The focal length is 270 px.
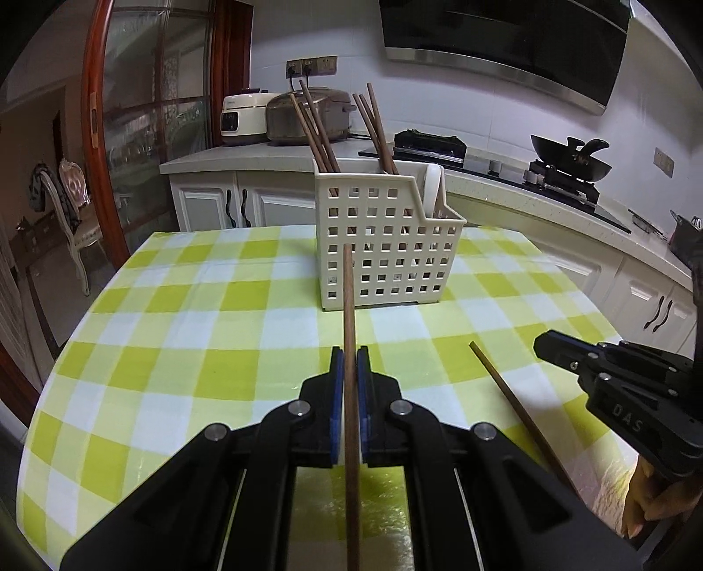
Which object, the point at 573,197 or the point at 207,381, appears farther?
the point at 573,197

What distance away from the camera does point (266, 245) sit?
41.4 cm

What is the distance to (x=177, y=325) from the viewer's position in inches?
10.32

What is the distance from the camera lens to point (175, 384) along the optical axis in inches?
7.95

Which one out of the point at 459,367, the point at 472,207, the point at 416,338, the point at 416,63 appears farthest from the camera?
the point at 416,63

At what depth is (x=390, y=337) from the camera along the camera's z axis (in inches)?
10.58

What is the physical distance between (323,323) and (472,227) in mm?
413

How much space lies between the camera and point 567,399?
0.196m

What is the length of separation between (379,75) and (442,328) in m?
1.113

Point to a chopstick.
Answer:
(348, 308)

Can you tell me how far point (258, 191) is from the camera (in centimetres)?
73.2

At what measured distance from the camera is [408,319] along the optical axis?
0.291 m

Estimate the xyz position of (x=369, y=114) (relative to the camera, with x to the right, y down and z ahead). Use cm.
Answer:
(2.1, -19.5, 25.7)

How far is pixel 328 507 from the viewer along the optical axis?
136 mm

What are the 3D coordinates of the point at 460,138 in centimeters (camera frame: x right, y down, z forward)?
(45.2, -62.0, 92.6)

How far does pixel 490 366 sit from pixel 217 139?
147.1 cm

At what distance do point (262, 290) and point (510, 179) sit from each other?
1.991ft

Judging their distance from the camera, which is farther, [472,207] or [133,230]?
[133,230]
